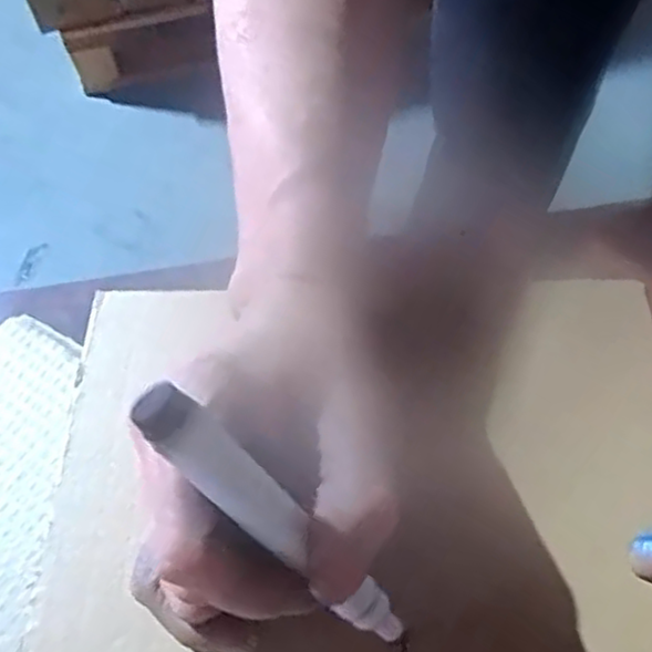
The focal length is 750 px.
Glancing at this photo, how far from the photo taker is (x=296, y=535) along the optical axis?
0.212 meters

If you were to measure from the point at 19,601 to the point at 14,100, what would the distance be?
57.78 inches

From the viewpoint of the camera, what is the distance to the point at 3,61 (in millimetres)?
1595

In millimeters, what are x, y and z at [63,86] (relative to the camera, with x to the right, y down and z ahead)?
(-508, -463, 1562)

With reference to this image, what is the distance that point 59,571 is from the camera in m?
0.274

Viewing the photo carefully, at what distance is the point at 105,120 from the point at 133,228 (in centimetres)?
32.0

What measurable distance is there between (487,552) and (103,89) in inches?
57.41

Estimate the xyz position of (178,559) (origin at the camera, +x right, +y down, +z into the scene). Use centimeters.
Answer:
(-3.9, 6.3, 20.1)

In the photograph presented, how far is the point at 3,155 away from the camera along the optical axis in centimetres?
148.4

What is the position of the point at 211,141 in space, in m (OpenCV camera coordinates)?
(-0.204, -0.333, 1.424)

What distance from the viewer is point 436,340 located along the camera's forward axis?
1.010ft

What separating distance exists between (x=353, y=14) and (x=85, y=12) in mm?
1258

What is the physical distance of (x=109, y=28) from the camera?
1.456 m

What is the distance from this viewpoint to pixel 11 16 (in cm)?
165.2

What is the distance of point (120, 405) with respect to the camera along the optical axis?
313mm

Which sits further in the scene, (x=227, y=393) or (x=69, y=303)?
(x=69, y=303)

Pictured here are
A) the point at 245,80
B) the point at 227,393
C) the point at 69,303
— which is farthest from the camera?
the point at 69,303

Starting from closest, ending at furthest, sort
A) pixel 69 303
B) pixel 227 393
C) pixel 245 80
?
pixel 227 393
pixel 245 80
pixel 69 303

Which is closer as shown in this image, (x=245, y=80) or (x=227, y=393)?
(x=227, y=393)

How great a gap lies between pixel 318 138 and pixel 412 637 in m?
0.190

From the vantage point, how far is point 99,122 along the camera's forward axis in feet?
5.001
